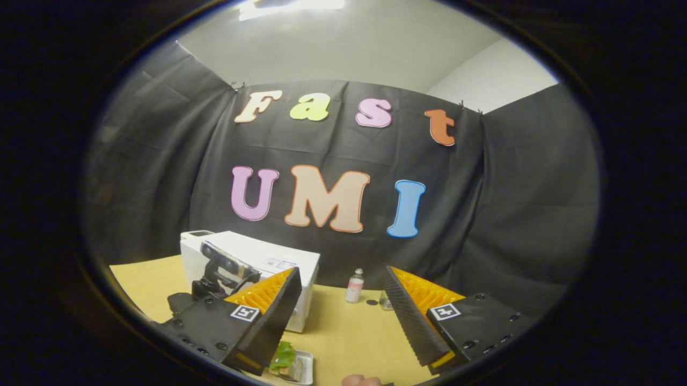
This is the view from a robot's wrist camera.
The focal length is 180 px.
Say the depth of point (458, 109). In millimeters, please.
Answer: 744 millimeters.
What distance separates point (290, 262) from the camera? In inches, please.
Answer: 18.6 inches.
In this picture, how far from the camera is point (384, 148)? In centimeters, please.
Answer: 75.7 centimeters.
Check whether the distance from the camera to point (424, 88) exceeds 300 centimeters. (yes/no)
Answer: No.
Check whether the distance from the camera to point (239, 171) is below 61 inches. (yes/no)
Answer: Yes.
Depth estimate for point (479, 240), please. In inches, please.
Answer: 24.7 inches.
